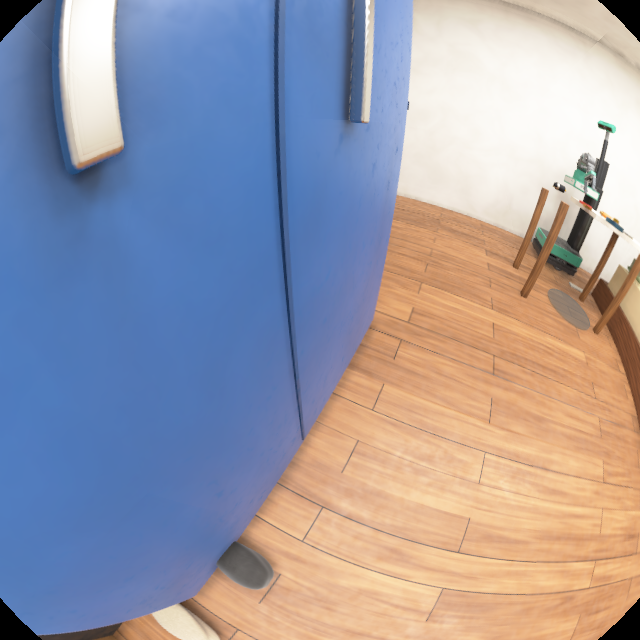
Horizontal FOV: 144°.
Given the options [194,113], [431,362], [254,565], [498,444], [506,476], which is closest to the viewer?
[194,113]

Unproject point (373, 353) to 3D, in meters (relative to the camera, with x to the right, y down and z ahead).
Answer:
(0.229, 0.143, 1.071)

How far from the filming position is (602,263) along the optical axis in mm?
1143

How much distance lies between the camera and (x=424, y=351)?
107.9 centimetres

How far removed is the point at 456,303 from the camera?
1.33 meters

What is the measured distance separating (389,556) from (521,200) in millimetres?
3292

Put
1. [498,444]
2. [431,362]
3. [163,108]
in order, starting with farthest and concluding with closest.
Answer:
[431,362] → [498,444] → [163,108]

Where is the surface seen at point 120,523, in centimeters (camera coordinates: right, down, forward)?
(-21.4, 21.9, 15.0)

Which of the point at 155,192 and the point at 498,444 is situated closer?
the point at 155,192

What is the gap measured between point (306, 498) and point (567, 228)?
11.690ft

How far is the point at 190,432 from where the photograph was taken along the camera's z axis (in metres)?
0.24

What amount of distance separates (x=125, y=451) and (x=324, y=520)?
26.83 inches

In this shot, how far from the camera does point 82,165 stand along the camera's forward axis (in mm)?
62

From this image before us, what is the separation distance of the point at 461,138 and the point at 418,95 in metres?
0.67

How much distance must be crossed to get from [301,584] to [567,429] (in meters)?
1.27

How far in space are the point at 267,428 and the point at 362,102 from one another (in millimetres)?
570

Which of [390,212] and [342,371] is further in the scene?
[342,371]

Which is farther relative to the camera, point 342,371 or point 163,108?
point 342,371

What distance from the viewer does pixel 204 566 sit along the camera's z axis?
1.204 feet

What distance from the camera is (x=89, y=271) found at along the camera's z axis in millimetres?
105

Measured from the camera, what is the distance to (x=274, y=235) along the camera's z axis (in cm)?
27.0

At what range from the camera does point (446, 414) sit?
854 mm

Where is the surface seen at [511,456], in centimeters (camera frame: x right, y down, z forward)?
(74.1, 52.8, 69.2)
